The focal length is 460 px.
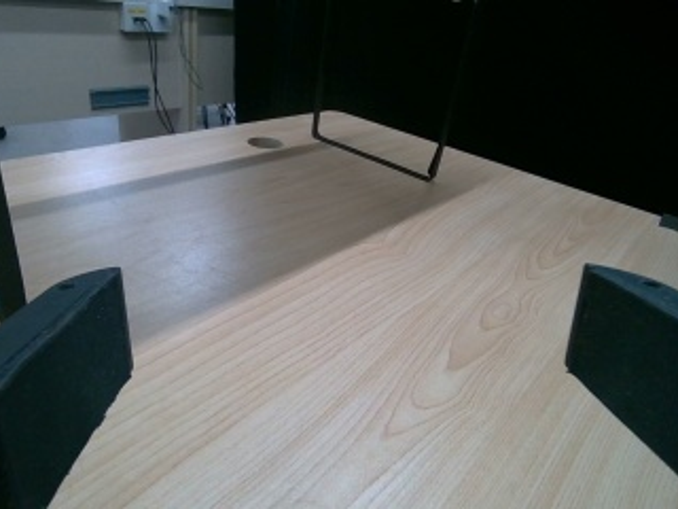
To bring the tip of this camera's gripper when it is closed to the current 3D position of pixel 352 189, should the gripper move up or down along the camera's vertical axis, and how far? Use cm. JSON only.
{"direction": "up", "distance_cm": 9.2}

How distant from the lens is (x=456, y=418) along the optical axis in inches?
11.38

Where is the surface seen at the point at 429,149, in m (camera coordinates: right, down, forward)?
(0.157, -0.185, 0.831)

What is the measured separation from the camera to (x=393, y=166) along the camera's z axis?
712mm

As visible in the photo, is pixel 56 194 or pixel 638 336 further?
pixel 56 194

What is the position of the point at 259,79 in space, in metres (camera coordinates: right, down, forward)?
(-0.282, -0.618, 1.609)

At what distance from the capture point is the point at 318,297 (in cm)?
37.9

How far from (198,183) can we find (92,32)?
128.3 centimetres

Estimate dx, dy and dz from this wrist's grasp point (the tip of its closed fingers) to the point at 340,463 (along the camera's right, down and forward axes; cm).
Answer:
(0.1, 10.4, 13.2)

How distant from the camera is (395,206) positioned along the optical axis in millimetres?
579

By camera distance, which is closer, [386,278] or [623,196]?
[386,278]

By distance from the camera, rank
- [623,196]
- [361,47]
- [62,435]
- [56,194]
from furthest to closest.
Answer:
[361,47], [623,196], [56,194], [62,435]

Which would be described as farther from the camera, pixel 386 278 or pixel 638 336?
pixel 386 278

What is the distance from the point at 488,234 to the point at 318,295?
25.4 centimetres

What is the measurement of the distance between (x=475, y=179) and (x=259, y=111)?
1.132m

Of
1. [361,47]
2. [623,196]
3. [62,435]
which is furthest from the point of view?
[361,47]

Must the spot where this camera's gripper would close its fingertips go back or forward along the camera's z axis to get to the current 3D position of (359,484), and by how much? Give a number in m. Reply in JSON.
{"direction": "forward", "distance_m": 0.124}

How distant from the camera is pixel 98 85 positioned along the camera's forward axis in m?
1.553

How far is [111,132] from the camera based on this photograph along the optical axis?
2303 millimetres

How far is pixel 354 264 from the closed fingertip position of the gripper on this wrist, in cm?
32.3

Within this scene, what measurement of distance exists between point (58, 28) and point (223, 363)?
5.127 feet

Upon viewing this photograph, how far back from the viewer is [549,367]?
347 mm

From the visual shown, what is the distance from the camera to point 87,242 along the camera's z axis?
396 millimetres

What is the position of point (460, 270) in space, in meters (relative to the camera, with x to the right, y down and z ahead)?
(0.117, 0.015, 0.457)

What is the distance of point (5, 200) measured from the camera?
9.52 inches

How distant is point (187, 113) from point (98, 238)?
1590 mm

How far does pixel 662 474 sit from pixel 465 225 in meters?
0.322
